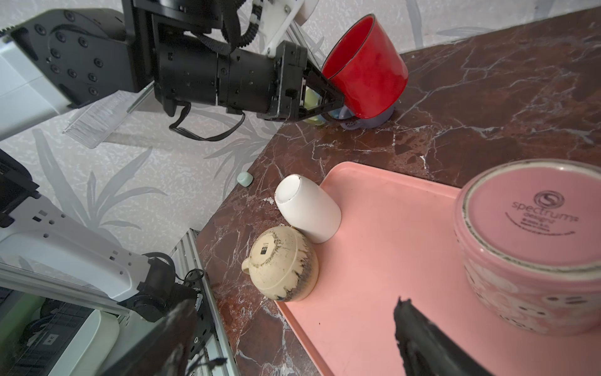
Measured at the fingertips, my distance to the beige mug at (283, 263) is 0.19 m.
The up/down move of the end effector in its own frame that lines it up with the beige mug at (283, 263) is 0.12 m down.
